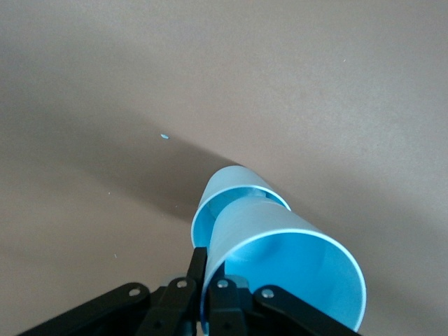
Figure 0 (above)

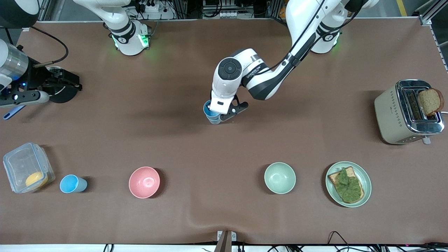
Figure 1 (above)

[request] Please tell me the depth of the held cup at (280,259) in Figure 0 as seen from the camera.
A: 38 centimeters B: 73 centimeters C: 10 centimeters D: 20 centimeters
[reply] D
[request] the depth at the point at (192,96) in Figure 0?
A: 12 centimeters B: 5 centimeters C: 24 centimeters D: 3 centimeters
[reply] C
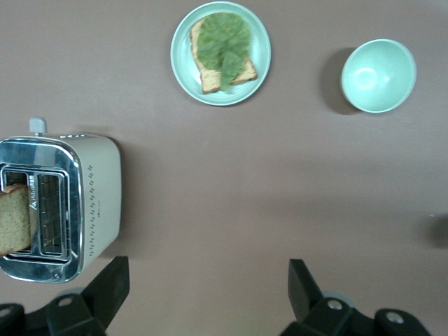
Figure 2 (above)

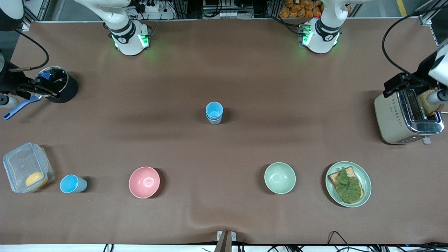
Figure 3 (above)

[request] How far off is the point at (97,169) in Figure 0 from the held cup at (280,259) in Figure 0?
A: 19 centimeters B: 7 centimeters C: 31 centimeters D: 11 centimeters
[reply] A
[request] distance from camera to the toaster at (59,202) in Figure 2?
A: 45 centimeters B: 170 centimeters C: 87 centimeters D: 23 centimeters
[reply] A
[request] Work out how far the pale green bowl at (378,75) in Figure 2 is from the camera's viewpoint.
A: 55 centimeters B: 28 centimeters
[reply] A
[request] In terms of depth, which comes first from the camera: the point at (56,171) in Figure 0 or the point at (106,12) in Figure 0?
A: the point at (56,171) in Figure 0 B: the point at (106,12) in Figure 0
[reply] B
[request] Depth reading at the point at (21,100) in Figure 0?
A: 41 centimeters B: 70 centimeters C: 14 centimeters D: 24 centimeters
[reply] D
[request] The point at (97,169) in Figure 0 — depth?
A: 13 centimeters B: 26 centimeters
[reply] B
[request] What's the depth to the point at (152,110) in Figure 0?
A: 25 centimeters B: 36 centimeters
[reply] A
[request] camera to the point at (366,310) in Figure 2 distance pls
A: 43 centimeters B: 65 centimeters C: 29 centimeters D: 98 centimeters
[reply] B
